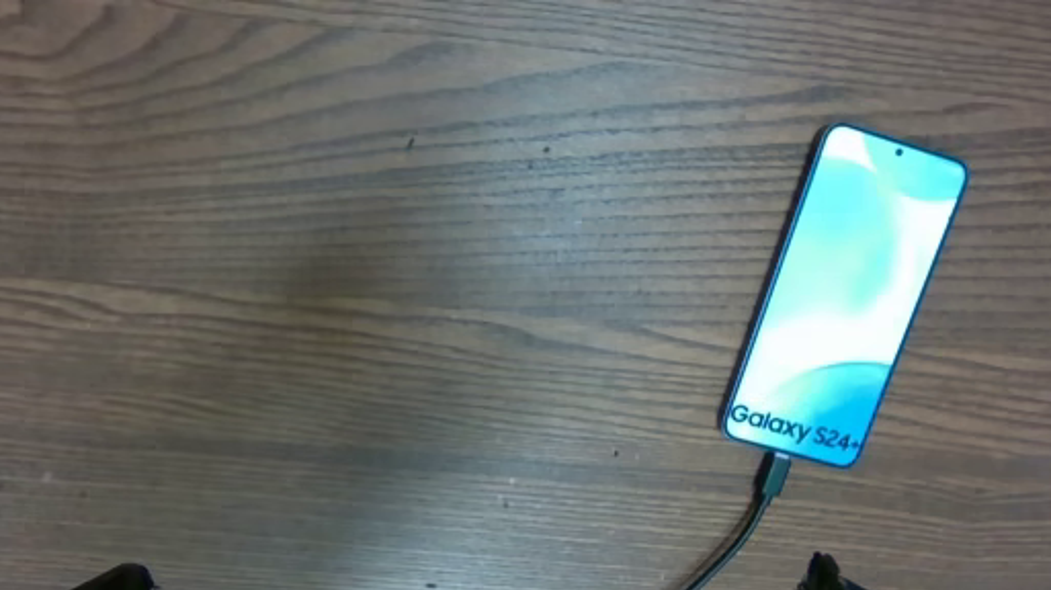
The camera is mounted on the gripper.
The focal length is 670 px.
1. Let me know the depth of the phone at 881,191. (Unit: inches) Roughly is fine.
approx. 12 inches
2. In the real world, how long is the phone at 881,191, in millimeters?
approx. 156 millimeters
